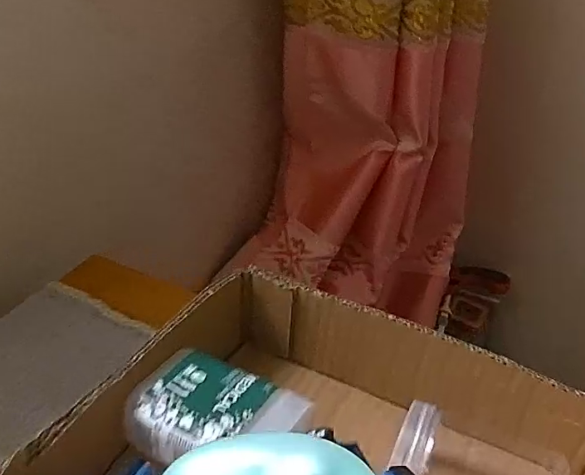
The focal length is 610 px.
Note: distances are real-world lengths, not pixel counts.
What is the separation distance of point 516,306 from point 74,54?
32.89 inches

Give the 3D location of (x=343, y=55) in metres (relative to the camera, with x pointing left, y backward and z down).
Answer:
(-0.055, -0.652, -0.199)

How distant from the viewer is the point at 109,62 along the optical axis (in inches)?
20.84

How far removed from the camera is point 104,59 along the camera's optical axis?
0.52 metres

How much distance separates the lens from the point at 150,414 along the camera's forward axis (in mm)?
288

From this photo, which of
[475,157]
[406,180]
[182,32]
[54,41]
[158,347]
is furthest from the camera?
[475,157]

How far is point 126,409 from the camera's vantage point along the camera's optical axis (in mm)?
294

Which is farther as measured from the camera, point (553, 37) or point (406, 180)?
point (553, 37)

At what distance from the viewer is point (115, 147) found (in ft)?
1.88

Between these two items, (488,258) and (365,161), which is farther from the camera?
(488,258)

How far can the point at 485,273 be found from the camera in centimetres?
101.1

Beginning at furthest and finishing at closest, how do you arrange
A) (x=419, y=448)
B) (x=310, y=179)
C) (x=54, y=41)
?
(x=310, y=179) > (x=54, y=41) > (x=419, y=448)

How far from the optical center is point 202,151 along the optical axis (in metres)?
0.69

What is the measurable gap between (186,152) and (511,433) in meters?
0.47

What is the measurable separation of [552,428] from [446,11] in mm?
470

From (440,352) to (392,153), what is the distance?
0.41 metres

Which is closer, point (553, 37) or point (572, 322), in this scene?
point (553, 37)

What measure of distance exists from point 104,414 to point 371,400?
6.41 inches

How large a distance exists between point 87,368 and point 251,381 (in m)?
0.14

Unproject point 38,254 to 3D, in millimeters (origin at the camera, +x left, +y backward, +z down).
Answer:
(228, -524, 11)

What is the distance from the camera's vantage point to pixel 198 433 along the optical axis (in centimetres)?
27.6

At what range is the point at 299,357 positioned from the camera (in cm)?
38.2

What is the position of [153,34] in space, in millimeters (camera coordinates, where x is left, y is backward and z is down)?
(130, -565, -199)
